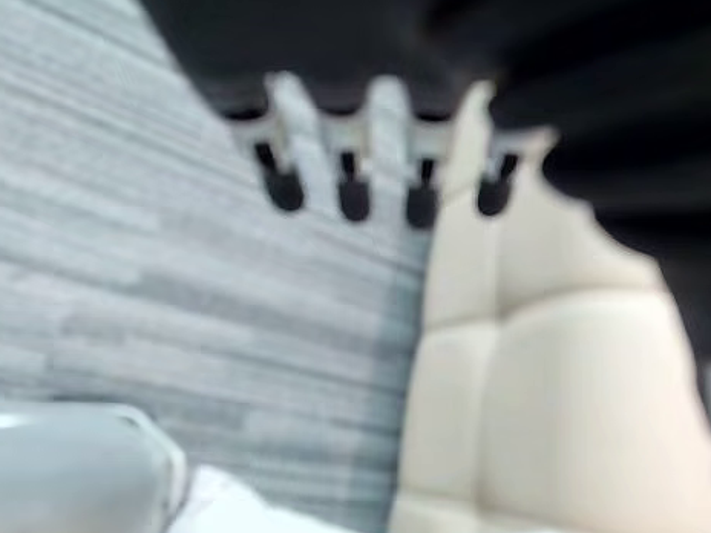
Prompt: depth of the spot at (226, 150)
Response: 60.0cm.

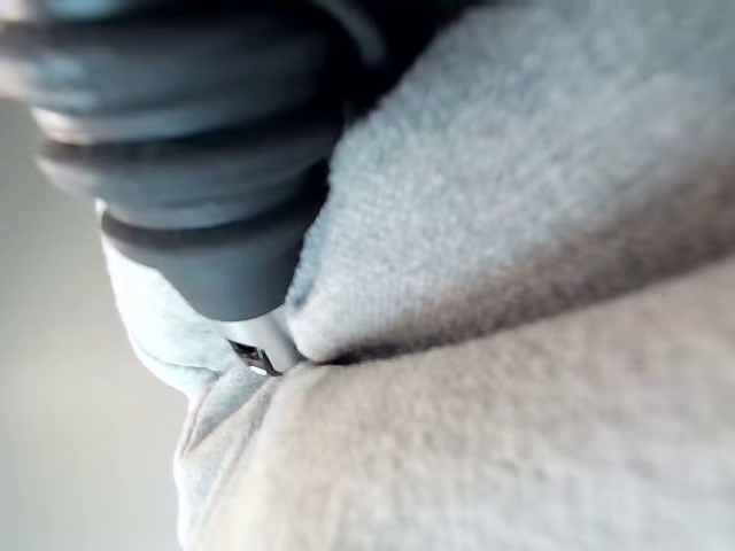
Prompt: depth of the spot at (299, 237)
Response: 6.9cm.

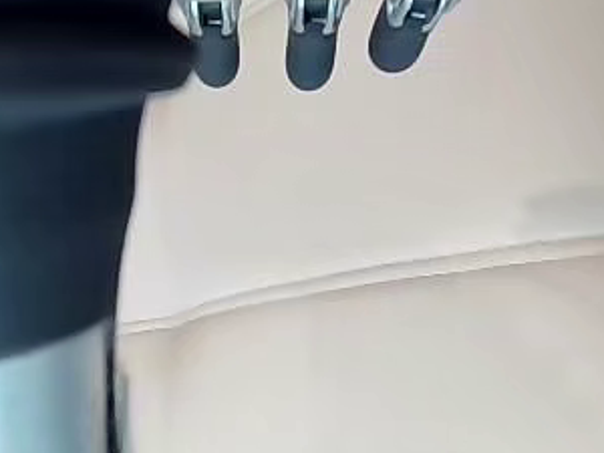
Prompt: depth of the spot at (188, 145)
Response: 44.1cm.

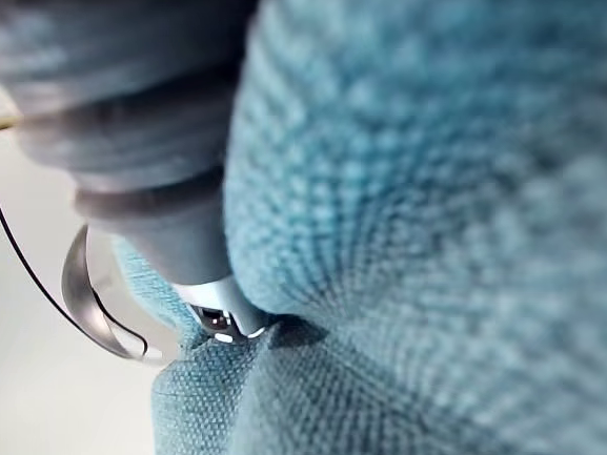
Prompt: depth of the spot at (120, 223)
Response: 6.2cm.

